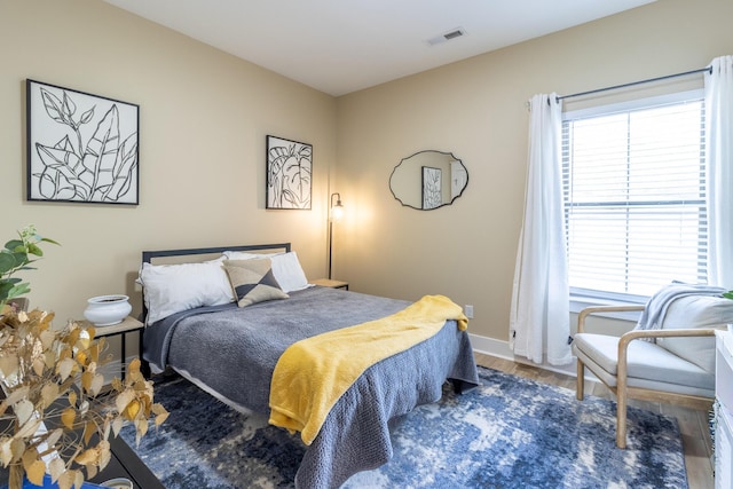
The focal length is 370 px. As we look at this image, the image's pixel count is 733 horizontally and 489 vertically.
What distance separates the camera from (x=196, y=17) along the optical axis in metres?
2.83

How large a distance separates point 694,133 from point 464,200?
1684 mm

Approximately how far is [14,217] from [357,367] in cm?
235

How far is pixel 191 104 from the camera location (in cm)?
318

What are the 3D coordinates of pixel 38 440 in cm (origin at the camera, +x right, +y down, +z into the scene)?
(-55, 33, 62)

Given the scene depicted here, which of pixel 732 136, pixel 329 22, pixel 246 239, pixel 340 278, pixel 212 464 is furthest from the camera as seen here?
pixel 340 278

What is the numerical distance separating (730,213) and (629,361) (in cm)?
118

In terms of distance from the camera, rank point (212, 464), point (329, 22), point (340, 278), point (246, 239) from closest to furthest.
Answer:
point (212, 464) < point (329, 22) < point (246, 239) < point (340, 278)

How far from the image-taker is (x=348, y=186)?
14.6ft

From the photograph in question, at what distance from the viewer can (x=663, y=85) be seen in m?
2.62

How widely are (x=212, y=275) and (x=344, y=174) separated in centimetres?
214

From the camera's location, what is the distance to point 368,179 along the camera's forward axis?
14.0 ft

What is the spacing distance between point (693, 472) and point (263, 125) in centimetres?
399

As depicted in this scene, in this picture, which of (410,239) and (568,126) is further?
(410,239)

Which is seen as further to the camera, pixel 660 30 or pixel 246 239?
pixel 246 239

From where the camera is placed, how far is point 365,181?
169 inches

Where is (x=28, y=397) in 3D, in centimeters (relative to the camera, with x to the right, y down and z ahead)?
(-57, 26, 63)

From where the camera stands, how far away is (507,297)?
3322 millimetres

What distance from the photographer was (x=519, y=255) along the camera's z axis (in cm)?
312

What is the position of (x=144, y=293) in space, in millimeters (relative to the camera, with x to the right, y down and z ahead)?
(-1601, 356, 2697)

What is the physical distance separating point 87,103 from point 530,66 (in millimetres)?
3389

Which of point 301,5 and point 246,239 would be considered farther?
point 246,239

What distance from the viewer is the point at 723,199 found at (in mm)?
2318
